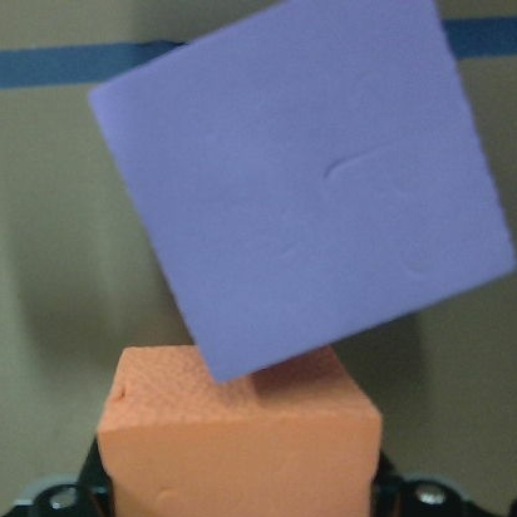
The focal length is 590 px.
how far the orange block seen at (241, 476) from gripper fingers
Distance is 4.3 cm.

